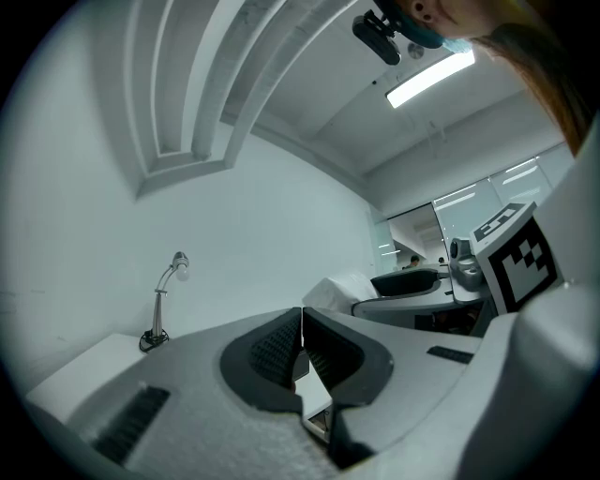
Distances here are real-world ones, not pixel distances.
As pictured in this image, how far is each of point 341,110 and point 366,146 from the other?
927 millimetres

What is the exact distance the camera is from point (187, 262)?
0.439 m

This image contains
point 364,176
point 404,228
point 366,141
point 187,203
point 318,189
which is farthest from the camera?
point 404,228

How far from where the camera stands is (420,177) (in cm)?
218.1

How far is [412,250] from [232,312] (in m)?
5.602

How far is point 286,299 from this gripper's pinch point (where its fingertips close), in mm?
892

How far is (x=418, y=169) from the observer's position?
86.59 inches

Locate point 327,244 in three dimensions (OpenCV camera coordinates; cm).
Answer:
(26.1, 5.2, 133.4)

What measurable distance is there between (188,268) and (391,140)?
3.532m

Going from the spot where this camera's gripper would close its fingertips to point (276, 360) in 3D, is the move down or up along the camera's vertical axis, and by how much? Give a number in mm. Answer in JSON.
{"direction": "down", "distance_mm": 18}

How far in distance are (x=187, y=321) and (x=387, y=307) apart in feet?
2.834

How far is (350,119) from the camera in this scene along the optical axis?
1.912 metres

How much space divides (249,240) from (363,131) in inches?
108.21

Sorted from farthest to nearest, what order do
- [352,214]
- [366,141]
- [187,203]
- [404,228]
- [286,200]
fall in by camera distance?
[404,228] > [366,141] > [352,214] > [286,200] > [187,203]

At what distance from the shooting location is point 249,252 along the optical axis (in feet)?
2.856

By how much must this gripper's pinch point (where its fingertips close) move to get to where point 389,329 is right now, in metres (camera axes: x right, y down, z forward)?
(0.041, -0.003, -0.047)

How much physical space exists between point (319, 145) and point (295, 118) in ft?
1.984

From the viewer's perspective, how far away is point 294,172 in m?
1.379

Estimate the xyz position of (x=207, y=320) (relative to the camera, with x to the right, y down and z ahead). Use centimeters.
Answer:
(-48.9, 43.0, 60.8)

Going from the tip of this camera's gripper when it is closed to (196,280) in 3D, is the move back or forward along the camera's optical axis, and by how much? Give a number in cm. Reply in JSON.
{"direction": "forward", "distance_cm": 52.9}

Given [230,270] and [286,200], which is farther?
[286,200]

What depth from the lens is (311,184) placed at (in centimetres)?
148.1

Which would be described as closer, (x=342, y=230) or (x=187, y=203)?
(x=187, y=203)

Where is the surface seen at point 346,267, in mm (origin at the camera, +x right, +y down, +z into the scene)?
(477, 300, 1413)

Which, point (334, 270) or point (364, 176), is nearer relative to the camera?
point (334, 270)

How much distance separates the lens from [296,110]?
5.667ft

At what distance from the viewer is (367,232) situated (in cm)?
196.3
